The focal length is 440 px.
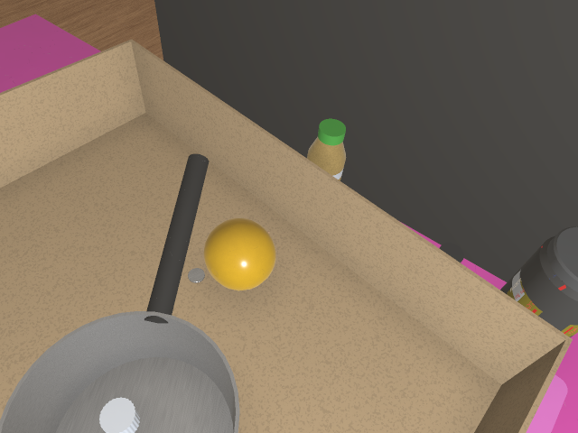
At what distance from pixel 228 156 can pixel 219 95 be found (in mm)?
599

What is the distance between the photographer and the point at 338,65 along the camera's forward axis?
85.3 centimetres

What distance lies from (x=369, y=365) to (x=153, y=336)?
220 mm

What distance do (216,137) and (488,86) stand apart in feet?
1.46

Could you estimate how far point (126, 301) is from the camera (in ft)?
1.58

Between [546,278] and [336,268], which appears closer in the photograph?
[546,278]

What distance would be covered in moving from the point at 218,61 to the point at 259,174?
23.76 inches

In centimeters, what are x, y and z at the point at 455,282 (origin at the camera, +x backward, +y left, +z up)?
(-42.1, -15.8, -6.3)

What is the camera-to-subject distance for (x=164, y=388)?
0.43 meters

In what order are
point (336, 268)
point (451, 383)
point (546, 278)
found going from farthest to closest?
point (336, 268), point (451, 383), point (546, 278)

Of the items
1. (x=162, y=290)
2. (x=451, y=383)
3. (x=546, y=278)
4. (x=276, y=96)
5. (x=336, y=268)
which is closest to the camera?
(x=162, y=290)

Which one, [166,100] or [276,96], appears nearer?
[166,100]

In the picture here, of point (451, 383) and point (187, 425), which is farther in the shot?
point (451, 383)

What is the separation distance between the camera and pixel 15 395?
12.91 inches

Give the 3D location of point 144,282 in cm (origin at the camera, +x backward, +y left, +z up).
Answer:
(-49.9, 16.2, -7.4)

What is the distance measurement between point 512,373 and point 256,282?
0.886 feet

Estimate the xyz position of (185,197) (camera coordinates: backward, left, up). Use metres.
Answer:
(-0.431, 0.100, 0.019)

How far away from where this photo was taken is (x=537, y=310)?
0.43 meters

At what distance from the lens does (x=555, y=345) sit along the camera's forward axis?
1.248 feet

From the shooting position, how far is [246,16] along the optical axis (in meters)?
0.92

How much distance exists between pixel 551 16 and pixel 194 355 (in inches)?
24.53

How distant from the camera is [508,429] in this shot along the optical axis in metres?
0.34

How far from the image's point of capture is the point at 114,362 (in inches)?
16.78
